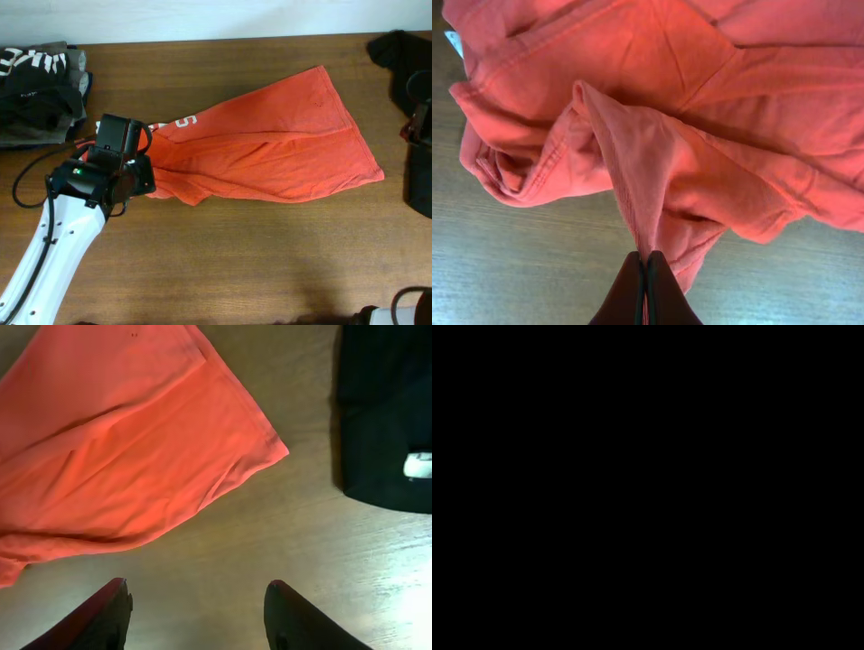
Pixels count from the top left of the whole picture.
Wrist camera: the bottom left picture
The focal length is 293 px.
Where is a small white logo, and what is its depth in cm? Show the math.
Location: (422, 465)
Edges: (421, 452), (424, 478)
Apparent size = √((424 - 421)² + (478 - 452)²) = 26 px
True size ≈ 2.7 cm
Distance from the camera = focal length · true size / apparent size = 293 · 2.7 / 26 = 30.4 cm
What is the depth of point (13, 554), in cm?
43.7
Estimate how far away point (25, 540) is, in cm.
43.7
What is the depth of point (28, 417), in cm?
42.2
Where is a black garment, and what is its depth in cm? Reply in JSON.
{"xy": [406, 406], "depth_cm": 29.7}
